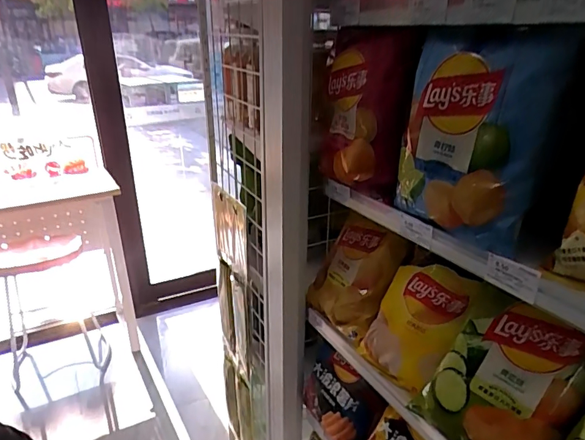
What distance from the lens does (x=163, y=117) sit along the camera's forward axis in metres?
2.358

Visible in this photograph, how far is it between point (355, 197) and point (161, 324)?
89.36 inches

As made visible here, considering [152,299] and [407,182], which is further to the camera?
[152,299]

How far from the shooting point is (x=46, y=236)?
2.144m

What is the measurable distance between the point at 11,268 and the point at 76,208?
392mm

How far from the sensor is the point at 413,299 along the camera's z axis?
56.9cm

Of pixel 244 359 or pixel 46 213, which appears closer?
pixel 244 359

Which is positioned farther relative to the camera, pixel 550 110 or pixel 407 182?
pixel 407 182

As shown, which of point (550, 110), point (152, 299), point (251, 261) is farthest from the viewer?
point (152, 299)

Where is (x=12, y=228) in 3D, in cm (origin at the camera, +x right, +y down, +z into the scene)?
(-131.6, 4.3, 210.7)

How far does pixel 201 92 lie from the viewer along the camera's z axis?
7.633 feet

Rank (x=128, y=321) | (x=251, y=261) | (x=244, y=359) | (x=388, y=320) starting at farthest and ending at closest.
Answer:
1. (x=128, y=321)
2. (x=244, y=359)
3. (x=251, y=261)
4. (x=388, y=320)

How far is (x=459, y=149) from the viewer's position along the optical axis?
42.9cm

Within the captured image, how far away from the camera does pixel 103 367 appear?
2395mm

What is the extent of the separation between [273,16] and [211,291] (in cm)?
244.6

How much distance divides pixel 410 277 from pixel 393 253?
0.176 feet

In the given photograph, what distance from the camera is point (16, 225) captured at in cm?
211.4

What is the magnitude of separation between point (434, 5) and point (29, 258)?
212.8cm

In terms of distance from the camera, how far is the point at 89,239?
7.534 ft

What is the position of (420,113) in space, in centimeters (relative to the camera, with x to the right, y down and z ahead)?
(12.9, -10.6, 45.5)

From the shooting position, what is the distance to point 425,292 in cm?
56.4

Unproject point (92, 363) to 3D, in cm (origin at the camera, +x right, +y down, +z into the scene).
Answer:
(-108.1, 77.8, 239.4)

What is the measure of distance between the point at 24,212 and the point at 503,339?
2.228 m
